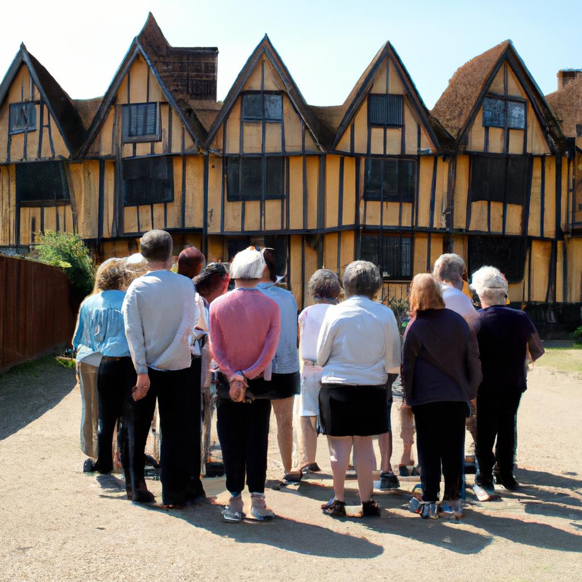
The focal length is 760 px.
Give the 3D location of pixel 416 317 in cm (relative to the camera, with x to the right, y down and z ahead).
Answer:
(92, 19, 555)

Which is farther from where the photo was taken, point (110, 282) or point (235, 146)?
point (235, 146)

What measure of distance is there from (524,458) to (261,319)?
151 inches

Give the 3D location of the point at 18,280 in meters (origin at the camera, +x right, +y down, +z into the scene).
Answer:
(-4.90, -0.19, 13.65)

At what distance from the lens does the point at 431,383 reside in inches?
213

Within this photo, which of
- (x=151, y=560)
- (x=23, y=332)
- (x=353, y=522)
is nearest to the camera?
(x=151, y=560)

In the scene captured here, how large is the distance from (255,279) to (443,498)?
2.15 m

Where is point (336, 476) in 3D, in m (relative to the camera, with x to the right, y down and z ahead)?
(0.32, 1.30, 5.35)

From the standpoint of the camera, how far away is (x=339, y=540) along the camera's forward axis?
15.6ft

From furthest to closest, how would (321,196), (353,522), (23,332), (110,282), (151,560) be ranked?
(321,196)
(23,332)
(110,282)
(353,522)
(151,560)

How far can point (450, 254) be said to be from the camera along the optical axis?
21.0ft

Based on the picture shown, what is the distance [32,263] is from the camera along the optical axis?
1489cm

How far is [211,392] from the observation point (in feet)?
21.8

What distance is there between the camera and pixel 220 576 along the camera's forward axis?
4.02 m

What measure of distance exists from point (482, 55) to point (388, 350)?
2276 cm

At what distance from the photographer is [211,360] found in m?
6.11

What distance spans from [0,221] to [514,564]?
77.6 feet

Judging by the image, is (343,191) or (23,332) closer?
(23,332)

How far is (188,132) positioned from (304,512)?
19.4m

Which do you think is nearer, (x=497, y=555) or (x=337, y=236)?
(x=497, y=555)

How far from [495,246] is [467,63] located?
6859mm

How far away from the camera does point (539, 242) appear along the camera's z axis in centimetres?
2486

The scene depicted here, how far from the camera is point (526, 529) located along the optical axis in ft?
16.8
